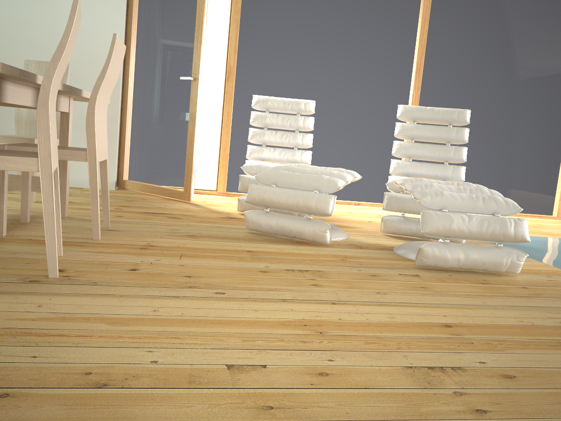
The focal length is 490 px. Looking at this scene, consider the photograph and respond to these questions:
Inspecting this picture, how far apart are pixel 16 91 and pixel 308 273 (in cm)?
150

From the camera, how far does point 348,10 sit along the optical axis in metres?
4.72

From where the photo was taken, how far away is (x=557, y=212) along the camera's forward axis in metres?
5.40

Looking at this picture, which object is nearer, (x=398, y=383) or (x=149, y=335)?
(x=398, y=383)

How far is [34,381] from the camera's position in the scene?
1.07 m

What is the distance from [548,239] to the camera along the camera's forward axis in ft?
12.7

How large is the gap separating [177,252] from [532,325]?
5.03 ft

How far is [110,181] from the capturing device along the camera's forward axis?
4.39 m

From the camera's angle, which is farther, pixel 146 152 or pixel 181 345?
pixel 146 152

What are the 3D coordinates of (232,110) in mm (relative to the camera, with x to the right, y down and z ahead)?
(-459, -818, 4648)

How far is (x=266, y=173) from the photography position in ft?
9.94

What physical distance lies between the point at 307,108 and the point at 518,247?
2046mm

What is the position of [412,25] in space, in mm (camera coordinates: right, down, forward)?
(1324, -1704, 4858)

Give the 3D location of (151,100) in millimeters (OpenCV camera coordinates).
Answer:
(-1123, -834, 4228)

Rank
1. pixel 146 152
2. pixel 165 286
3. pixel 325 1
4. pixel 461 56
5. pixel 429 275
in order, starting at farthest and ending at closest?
pixel 461 56 > pixel 325 1 > pixel 146 152 > pixel 429 275 > pixel 165 286

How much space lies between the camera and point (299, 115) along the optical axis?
4363 mm

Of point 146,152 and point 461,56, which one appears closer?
point 146,152

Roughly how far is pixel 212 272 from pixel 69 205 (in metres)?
1.76

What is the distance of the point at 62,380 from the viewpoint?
1091 mm

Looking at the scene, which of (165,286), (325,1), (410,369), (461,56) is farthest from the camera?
(461,56)

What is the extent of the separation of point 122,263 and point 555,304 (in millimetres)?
1844

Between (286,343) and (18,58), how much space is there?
12.7 ft

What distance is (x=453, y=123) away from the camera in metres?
3.89
